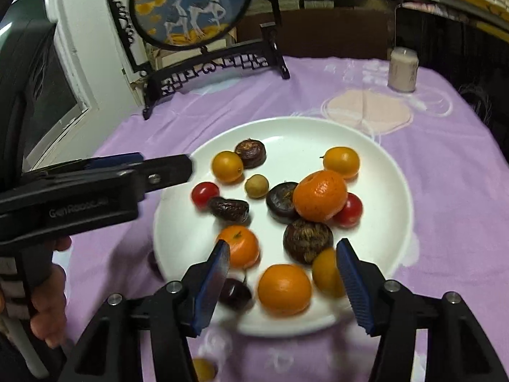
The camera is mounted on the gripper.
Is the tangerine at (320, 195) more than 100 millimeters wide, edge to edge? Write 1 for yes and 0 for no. 0
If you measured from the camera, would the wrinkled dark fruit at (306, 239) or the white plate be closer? The wrinkled dark fruit
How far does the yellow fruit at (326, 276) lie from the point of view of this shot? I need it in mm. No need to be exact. 141 millimeters
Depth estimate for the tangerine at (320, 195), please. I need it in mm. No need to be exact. 163 millimeters
